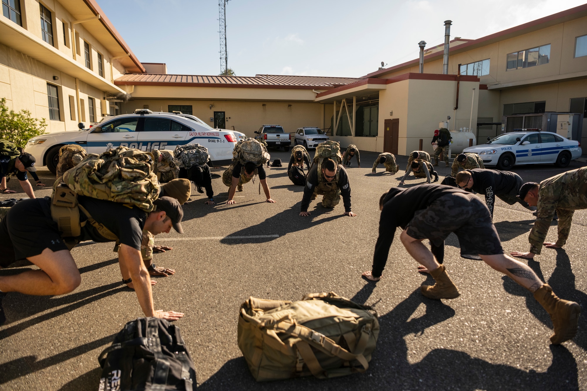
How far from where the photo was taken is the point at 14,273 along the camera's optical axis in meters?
3.95

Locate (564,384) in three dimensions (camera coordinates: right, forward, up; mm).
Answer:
(1770, 2330, -1238)

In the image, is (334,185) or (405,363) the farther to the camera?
(334,185)

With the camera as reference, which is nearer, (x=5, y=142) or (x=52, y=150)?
(x=5, y=142)

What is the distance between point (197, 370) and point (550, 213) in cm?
424

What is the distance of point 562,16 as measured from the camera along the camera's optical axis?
18.0m

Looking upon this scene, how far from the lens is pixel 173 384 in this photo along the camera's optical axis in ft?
6.66

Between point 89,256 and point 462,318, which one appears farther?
point 89,256

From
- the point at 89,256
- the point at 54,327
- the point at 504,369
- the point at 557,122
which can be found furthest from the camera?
the point at 557,122

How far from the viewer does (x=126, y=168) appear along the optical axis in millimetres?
2742

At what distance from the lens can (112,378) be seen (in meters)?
2.01

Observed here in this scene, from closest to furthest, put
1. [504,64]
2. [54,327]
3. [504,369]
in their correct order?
1. [504,369]
2. [54,327]
3. [504,64]

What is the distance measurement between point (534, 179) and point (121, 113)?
26083 millimetres

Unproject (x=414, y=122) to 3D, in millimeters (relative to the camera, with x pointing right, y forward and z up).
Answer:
(6811, 20078, 4128)

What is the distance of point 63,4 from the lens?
14.7 meters

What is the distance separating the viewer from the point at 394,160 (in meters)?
12.9

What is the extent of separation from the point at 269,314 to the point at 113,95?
2505cm

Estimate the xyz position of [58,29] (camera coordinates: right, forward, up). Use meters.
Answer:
(-9.49, 14.44, 6.72)

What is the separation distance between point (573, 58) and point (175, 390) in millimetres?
23821

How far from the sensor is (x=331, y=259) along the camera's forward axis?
4492 millimetres

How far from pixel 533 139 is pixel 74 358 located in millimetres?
16439

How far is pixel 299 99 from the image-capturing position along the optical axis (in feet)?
90.8

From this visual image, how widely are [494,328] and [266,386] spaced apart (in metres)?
1.97
